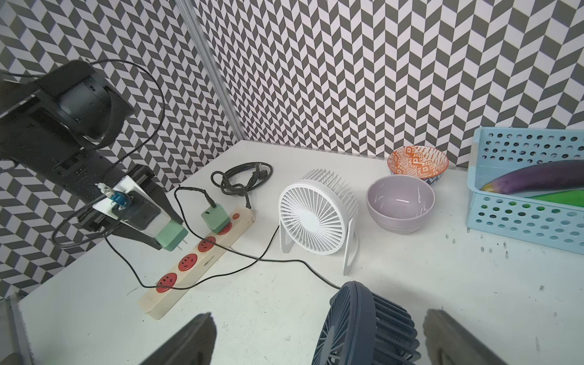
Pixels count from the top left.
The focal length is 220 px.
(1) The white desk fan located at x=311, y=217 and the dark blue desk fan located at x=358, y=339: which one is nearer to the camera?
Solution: The dark blue desk fan.
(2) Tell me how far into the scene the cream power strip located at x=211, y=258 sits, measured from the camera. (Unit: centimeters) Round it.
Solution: Approx. 43 cm.
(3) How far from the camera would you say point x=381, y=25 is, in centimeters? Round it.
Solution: Approx. 43 cm.
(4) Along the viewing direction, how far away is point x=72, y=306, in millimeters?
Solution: Approx. 442 mm.
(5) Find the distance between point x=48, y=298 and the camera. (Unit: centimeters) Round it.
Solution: Approx. 48 cm.
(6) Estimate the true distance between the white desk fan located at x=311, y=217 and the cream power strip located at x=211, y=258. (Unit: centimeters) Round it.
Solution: Approx. 23 cm.
